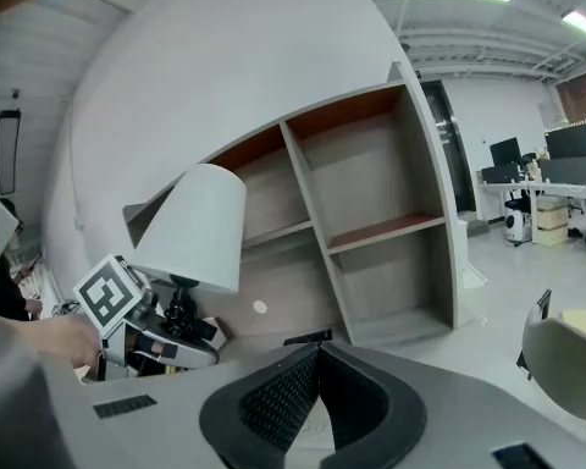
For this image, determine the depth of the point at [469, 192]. 238.2 cm.
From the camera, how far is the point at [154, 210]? 58.0 cm.
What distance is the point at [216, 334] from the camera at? 65.5 cm.
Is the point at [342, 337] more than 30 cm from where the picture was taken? Yep.
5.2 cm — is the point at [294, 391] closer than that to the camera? Nope.
